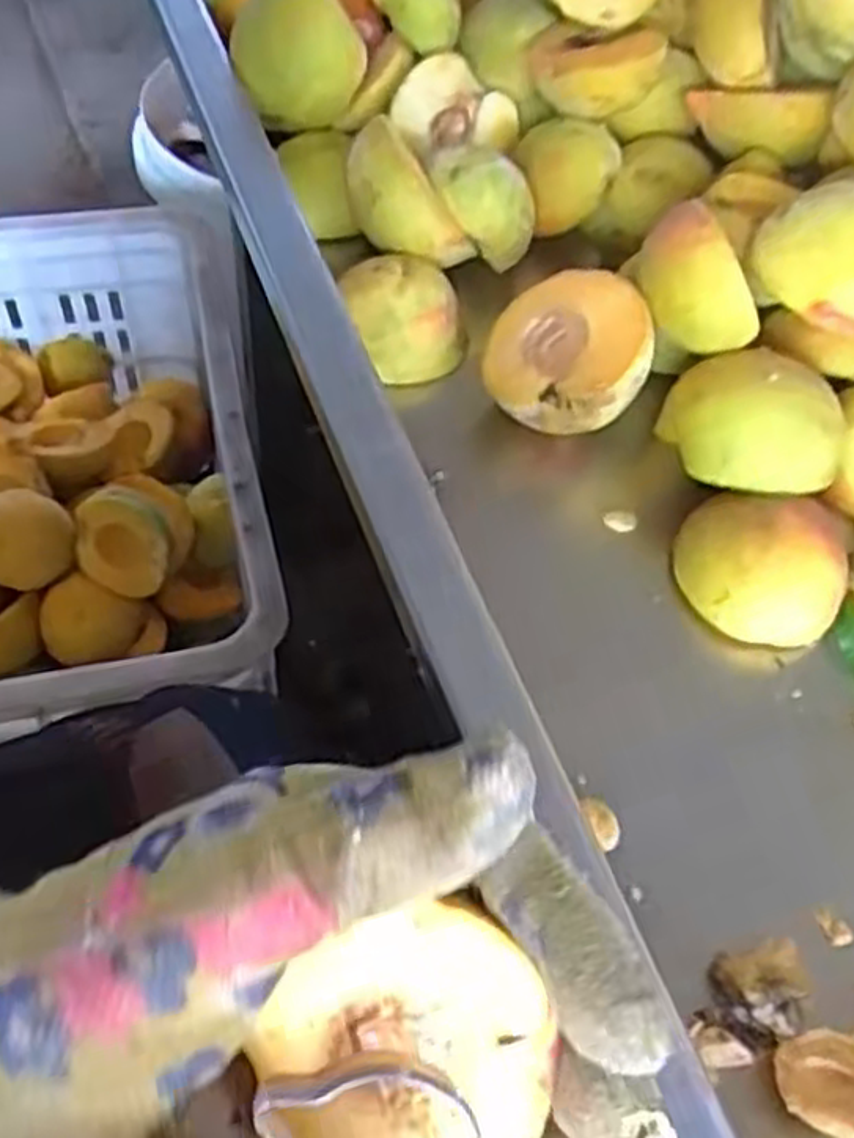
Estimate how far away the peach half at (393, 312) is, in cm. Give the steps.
Edge pixels: (378, 255), (437, 380)
Physical size ≈ 5.7 cm
Size in pixels = √((437 − 378)² + (380 − 255)²) = 138 px
Focal length ≈ 1030 px
Depth = focal length × physical size / size in pixels = 1030 × 5.7 / 138 = 42.5 cm
